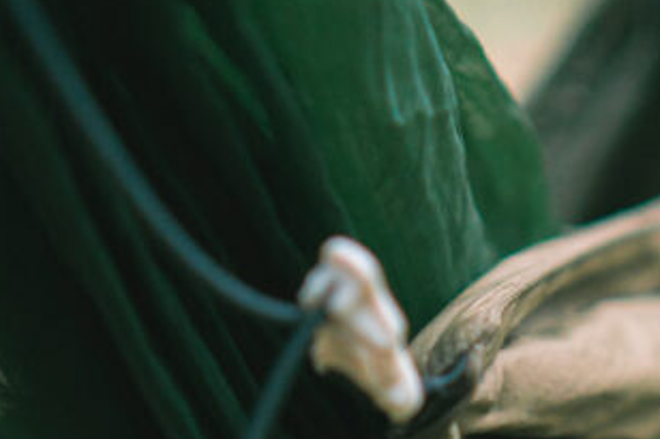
Prompt: Grasp planning: width of the white plastic cord lock at pixel (363, 328)? (in centimetres) Reply in plain English.
Response: It's about 1.5 centimeters across.

Prompt: How far is the white plastic cord lock at pixel (363, 328) from where the picture was taken? (in centimetres) Reply in plain English.
Response: Roughly 31.7 centimeters.

